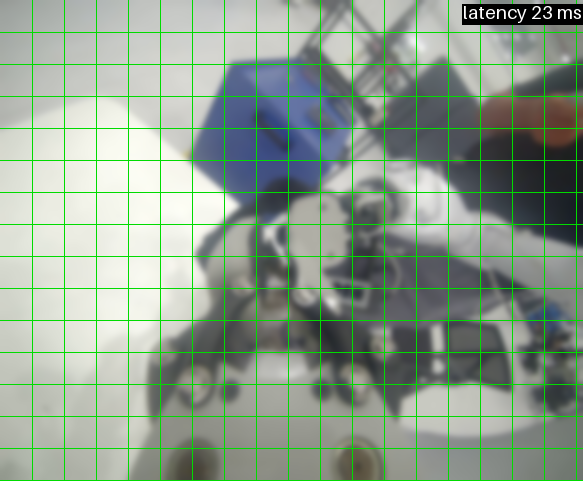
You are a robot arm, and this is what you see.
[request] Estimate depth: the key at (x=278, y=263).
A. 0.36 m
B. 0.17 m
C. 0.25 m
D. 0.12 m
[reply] D
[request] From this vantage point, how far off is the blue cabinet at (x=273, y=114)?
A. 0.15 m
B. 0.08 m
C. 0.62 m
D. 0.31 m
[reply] C
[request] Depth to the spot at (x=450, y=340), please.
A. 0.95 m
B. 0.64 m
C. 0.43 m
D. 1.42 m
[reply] D
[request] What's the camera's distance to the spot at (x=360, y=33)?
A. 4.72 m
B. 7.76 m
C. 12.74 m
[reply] A
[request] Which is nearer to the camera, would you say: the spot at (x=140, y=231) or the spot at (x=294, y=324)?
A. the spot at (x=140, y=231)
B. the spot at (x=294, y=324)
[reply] B
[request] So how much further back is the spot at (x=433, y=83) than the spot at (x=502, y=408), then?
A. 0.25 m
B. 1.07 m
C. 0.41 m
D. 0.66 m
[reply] D
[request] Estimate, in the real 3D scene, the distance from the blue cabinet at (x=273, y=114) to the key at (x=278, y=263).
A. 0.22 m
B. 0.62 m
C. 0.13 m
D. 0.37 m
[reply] B
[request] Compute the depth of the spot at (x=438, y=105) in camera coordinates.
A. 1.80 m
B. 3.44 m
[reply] B
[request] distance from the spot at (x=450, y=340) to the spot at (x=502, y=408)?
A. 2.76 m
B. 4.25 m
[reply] A
